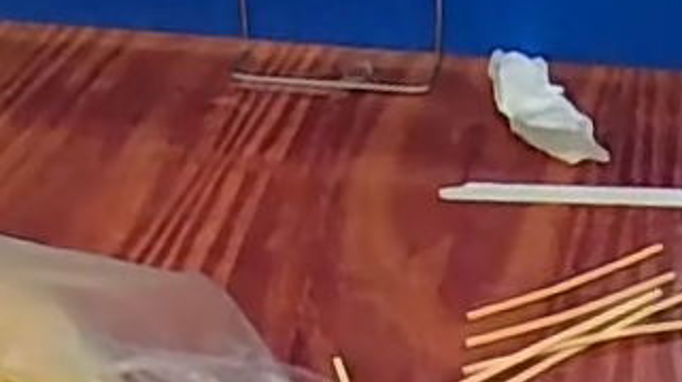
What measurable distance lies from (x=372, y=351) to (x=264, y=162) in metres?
0.193

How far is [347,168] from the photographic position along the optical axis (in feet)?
2.468

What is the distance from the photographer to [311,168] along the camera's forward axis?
0.761 metres

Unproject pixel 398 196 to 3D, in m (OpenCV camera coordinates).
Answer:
(0.035, 0.003, 0.729)

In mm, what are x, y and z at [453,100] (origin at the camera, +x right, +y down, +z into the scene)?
(78, -63, 833)

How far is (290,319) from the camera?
2.103 feet

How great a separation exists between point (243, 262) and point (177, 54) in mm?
246

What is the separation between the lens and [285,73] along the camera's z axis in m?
0.870

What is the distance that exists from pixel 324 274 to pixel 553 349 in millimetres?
132

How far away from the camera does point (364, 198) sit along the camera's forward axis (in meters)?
0.734

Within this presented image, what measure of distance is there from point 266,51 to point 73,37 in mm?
148

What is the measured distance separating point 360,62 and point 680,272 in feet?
0.992

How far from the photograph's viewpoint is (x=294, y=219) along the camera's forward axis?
2.341 feet

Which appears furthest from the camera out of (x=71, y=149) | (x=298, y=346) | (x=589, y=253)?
(x=71, y=149)

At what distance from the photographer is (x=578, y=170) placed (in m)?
0.749

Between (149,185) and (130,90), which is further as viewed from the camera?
(130,90)

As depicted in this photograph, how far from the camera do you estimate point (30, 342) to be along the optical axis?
1.760ft

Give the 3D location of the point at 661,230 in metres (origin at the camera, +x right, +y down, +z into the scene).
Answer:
(0.184, 0.022, 0.702)

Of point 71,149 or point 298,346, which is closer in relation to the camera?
point 298,346

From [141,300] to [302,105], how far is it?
0.306 metres

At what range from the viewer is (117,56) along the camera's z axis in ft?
2.827

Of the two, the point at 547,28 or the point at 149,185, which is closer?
the point at 149,185

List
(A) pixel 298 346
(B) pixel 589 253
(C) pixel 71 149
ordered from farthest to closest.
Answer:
(C) pixel 71 149 → (B) pixel 589 253 → (A) pixel 298 346
